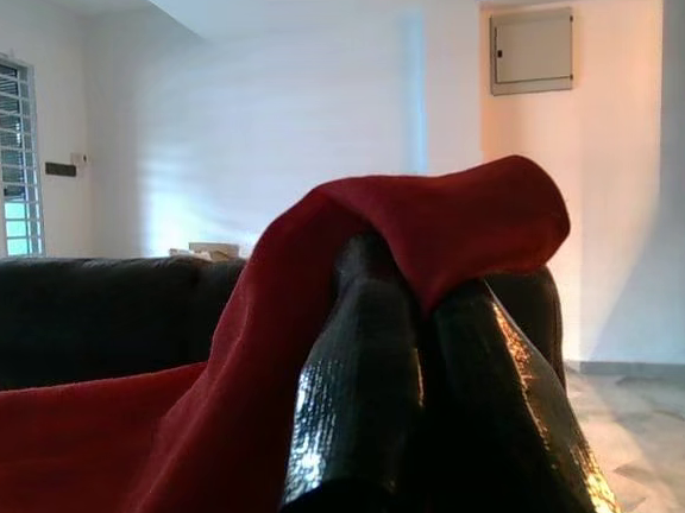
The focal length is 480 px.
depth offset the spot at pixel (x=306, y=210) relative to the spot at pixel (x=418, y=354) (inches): 1.4
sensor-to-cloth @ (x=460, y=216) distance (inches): 3.0
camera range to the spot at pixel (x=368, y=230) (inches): 3.6
